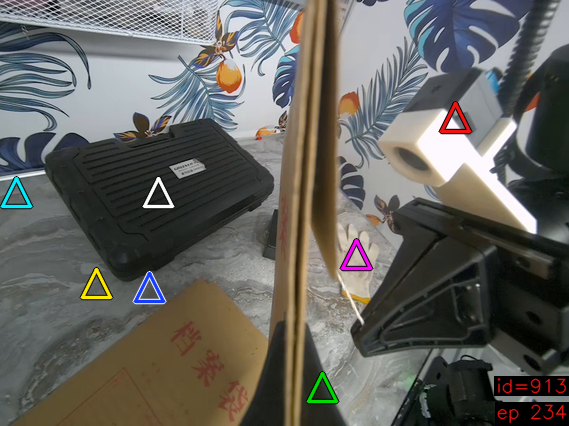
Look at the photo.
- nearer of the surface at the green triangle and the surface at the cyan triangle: the surface at the green triangle
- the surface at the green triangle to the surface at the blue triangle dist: 0.445 meters
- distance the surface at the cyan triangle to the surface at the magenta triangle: 0.709 meters
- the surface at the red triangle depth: 0.098 meters
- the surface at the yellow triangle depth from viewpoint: 0.410 meters
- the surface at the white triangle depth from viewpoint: 0.461 meters
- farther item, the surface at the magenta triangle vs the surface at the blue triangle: the surface at the magenta triangle
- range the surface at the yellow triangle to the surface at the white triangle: 0.168 meters
